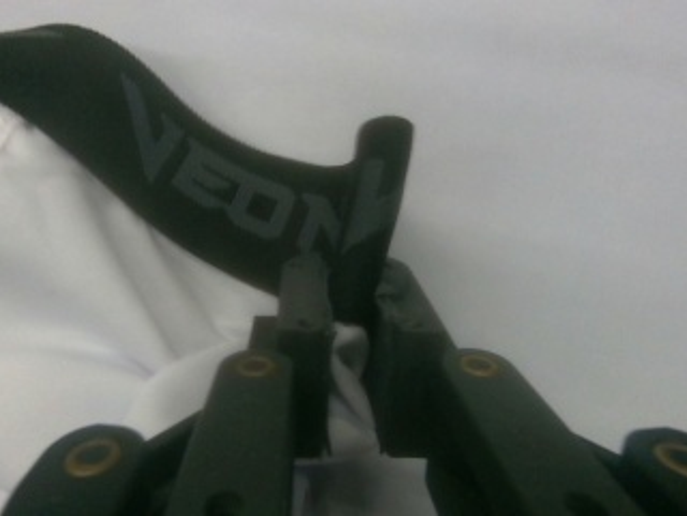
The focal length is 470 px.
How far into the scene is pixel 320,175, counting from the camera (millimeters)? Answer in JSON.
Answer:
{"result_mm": 113}
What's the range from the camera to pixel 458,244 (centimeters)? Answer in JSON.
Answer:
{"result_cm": 12.5}
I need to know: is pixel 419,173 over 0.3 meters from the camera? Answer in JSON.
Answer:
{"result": false}
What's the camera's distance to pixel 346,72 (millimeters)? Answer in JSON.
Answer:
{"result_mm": 137}
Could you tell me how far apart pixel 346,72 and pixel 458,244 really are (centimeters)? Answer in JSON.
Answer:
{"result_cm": 6.0}
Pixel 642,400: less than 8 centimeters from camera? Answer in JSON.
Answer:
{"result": false}
